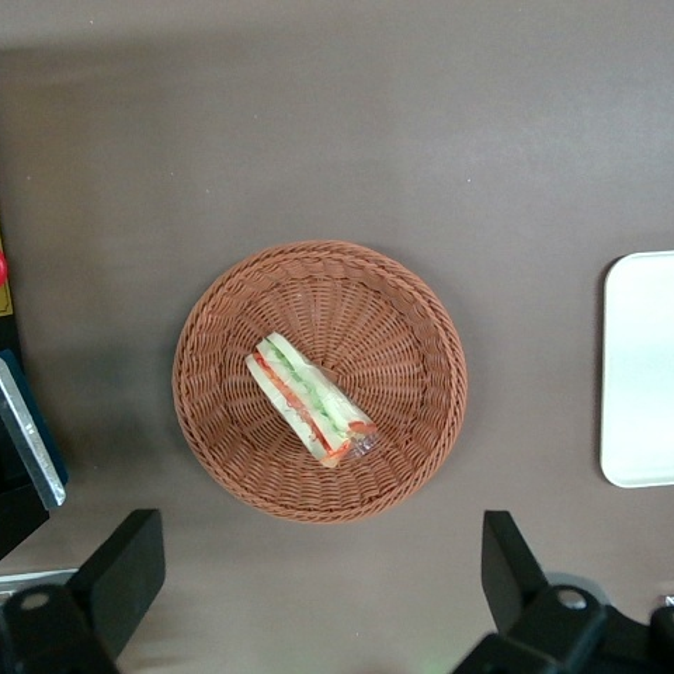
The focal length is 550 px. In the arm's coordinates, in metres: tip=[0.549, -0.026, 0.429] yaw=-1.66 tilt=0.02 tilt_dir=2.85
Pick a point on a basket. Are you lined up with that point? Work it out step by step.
Basket: at (406, 301)
Going straight down, the gripper lands at: (354, 323)
Gap right in the picture ~ 0.052 m
Gap up in the picture ~ 0.025 m
Picture right, in the arm's axes = (cos(yaw), sin(yaw)) = (cos(-1.66), sin(-1.66)) = (-0.089, -0.996)
Picture up, in the arm's axes = (-sin(yaw), cos(yaw)) = (0.996, -0.089)
Move = gap right * picture right + gap up * picture up = 0.052 * (-0.089, -0.996) + 0.025 * (0.996, -0.089) = (0.020, -0.054) m
Target = tip + move = (0.549, -0.026) + (0.020, -0.054) = (0.569, -0.080) m
Distance to move = sqrt(0.020**2 + (-0.054)**2) = 0.058 m
Lined up (within 0.02 m)? 0.058 >= 0.02, so no
